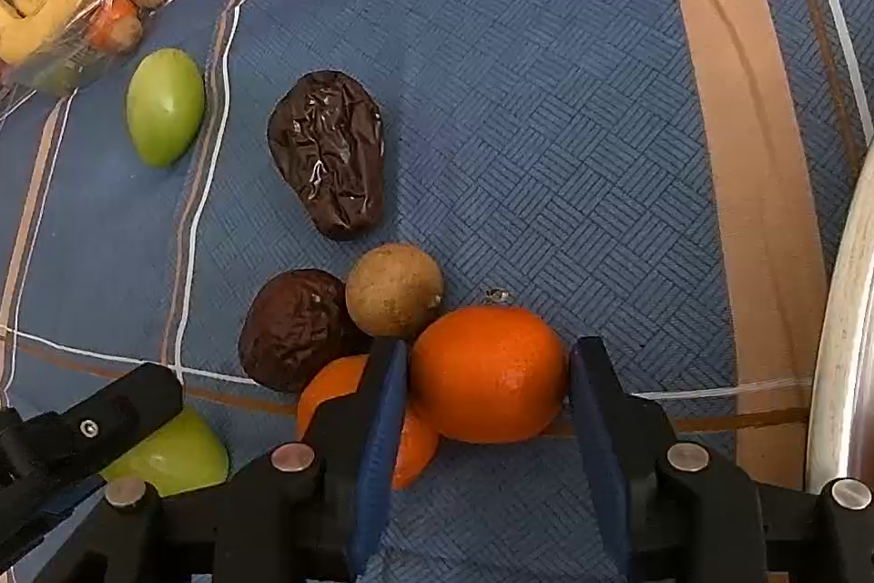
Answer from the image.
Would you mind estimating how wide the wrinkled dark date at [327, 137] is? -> about 3.4 centimetres
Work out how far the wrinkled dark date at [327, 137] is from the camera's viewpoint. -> about 16.3 centimetres
